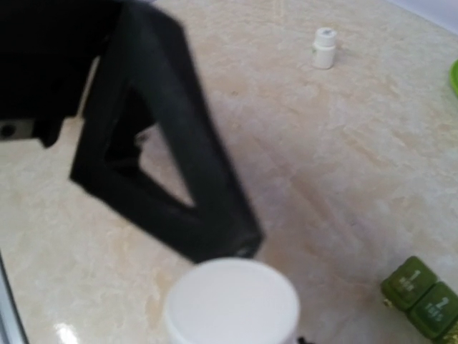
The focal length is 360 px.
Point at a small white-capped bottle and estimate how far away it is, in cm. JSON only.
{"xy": [230, 302], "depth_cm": 7.0}
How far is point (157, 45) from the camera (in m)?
0.095
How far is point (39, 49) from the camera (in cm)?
9.0
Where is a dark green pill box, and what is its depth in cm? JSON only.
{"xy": [422, 302], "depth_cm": 24.8}
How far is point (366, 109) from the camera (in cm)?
41.8
